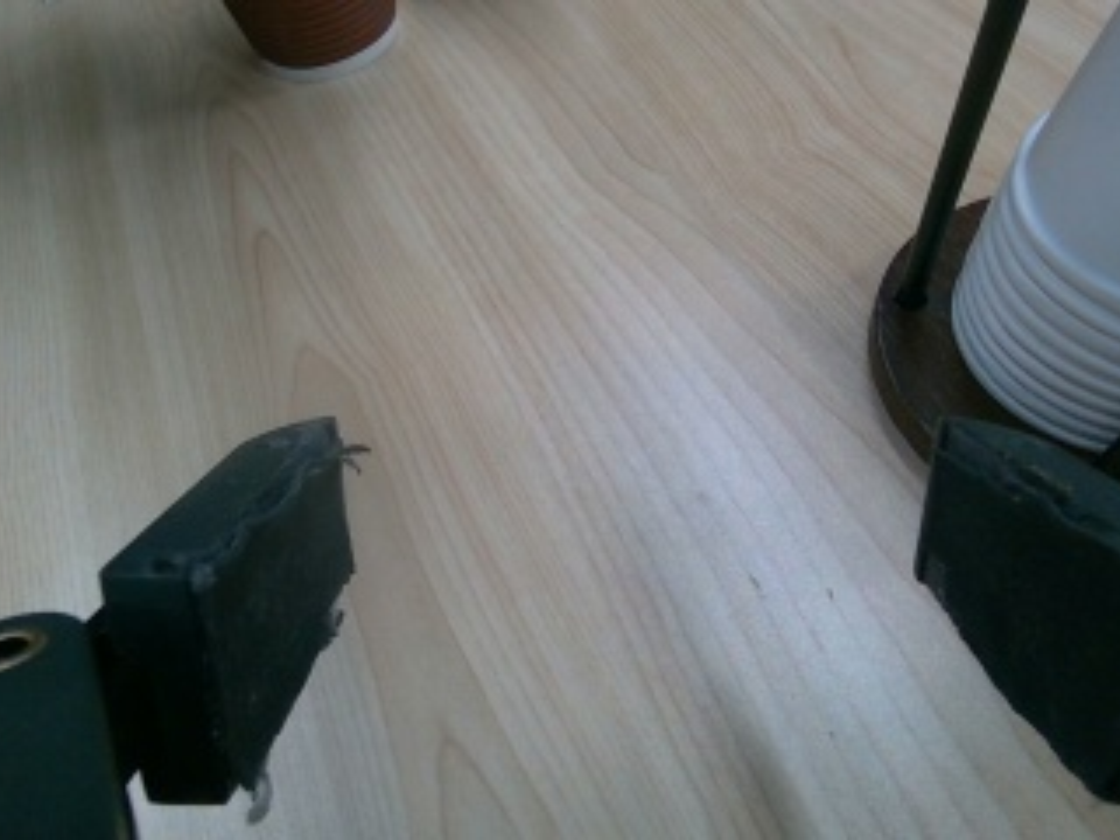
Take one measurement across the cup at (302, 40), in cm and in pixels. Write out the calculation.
Physical size ~ 5.6 cm
Endpoints: (250, 40), (390, 40)
Size in pixels = 390 - 250 = 140 px
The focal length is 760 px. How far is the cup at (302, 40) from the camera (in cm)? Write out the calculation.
Distance from the camera = focal length * physical size / size in pixels = 760 * 5.6 / 140 = 30.4 cm
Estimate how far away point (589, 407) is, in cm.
21.3
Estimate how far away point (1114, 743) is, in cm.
6.6
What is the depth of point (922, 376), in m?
0.193
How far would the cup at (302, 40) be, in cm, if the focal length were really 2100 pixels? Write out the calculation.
Distance from the camera = focal length * physical size / size in pixels = 2100 * 5.6 / 140 = 84.0 cm
